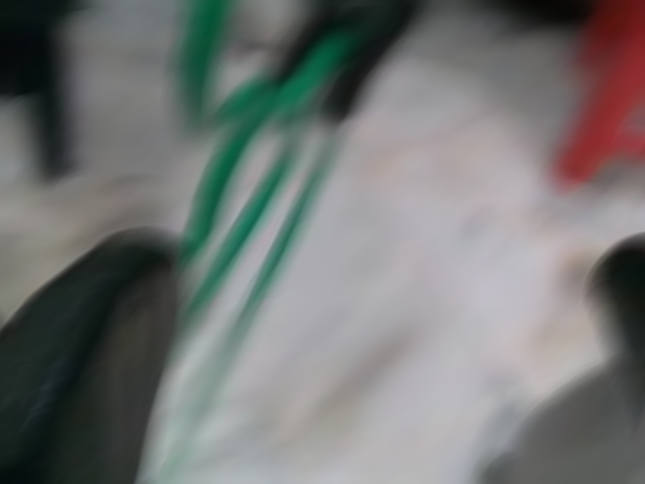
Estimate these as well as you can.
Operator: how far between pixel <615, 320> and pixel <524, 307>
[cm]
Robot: 90.0
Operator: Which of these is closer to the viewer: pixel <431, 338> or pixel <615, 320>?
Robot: pixel <615, 320>
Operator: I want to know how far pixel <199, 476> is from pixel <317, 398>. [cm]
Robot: 17.6
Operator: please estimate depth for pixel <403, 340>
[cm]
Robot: 94.4
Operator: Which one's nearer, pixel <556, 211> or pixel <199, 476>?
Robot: pixel <199, 476>
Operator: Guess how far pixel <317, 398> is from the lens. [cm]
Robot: 90.9
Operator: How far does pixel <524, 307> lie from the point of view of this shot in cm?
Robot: 96.0
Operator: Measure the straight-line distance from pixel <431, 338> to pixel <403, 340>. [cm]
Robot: 3.9
